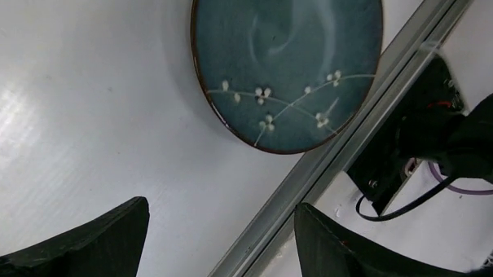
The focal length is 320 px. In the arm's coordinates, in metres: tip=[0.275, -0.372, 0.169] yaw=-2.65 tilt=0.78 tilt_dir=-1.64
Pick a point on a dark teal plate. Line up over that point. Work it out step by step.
Dark teal plate: pixel (287, 43)
Where the gripper would land: (146, 151)
Gap right in the image ≈ 0.136 m
Gap up in the image ≈ 0.096 m
Image right, in the arm's axes = (cos(yaw), sin(yaw)) = (cos(-2.65), sin(-2.65)) = (-0.882, -0.472)
Image up, in the arm's axes = (-sin(yaw), cos(yaw)) = (0.472, -0.882)
Move = gap right * image right + gap up * image up = 0.136 * (-0.882, -0.472) + 0.096 * (0.472, -0.882) = (-0.075, -0.149) m
New position = tip + move = (0.275, -0.372) + (-0.075, -0.149) = (0.200, -0.521) m
Distance to move = sqrt((-0.075)^2 + (-0.149)^2) = 0.167 m
Lined up already (within 0.02 m)? 0.167 >= 0.02, so no
